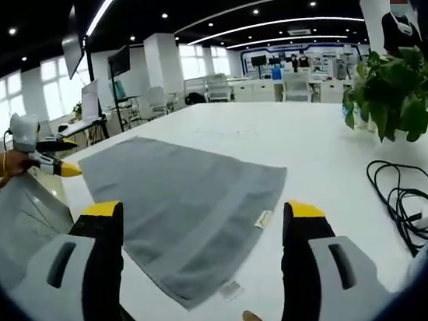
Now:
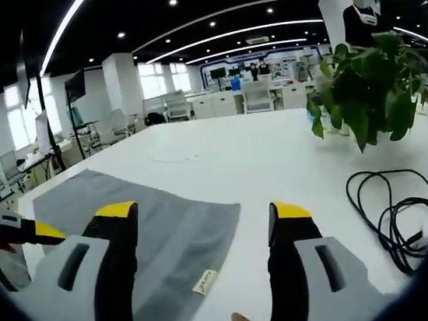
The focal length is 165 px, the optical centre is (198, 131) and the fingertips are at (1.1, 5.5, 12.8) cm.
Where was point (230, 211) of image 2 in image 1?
[278, 172]
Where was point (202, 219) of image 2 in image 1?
[256, 176]
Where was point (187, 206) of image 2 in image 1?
[242, 166]
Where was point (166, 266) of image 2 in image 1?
[229, 210]
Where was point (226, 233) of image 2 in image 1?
[276, 187]
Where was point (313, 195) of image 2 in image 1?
[341, 172]
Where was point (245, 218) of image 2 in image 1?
[290, 179]
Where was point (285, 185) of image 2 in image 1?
[319, 163]
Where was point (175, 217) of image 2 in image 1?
[233, 173]
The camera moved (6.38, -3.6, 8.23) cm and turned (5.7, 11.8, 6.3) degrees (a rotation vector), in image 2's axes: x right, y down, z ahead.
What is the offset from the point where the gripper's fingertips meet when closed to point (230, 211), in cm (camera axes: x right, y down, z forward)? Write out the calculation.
Match in image 1: (278, 172)
Lens distortion: too large to triangulate
Depth by eye: about 27.4 cm
Right of the camera: about 5.9 cm
Down from the camera: about 14.8 cm
From the fingertips = (right, down, depth) - fingertips = (5.9, 14.8, 27.4) - (1.1, 5.5, 12.8) = (4.8, 9.3, 14.6) cm
Between the fingers? no
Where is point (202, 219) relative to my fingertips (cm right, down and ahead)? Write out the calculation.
Match in image 1: (256, 176)
Lens distortion: too large to triangulate
Depth by eye: about 26.9 cm
Right of the camera: about 0.8 cm
Down from the camera: about 16.1 cm
From the fingertips = (right, down, depth) - fingertips = (0.8, 16.1, 26.9) - (1.1, 5.5, 12.8) = (-0.3, 10.6, 14.1) cm
Between the fingers? no
